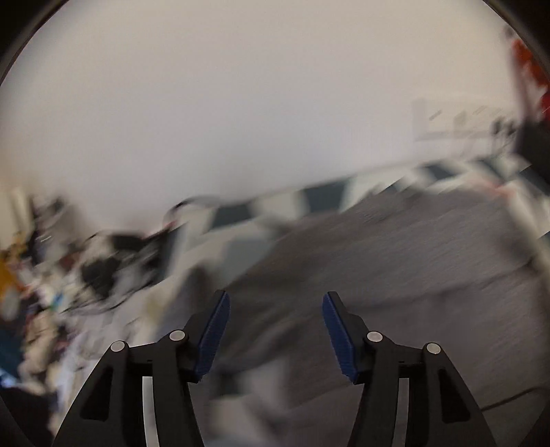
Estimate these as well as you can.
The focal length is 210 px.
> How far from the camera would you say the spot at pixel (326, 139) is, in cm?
Maybe 36.0 centimetres.
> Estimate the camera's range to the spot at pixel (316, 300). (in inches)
That's 8.7 inches.
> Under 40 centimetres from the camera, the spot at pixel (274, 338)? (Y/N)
Y.
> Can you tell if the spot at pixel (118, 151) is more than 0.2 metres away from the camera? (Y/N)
Y.
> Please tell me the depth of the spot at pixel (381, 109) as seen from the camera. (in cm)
It's 30.8 centimetres away.
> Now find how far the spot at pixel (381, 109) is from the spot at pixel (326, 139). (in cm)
It comes to 12.7 centimetres.
